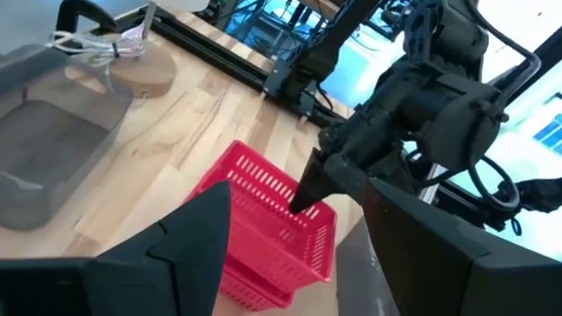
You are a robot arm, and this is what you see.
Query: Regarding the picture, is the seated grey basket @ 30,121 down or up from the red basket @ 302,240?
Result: Up.
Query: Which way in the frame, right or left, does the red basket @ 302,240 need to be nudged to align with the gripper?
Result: Left.
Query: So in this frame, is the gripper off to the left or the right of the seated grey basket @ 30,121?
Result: Right.
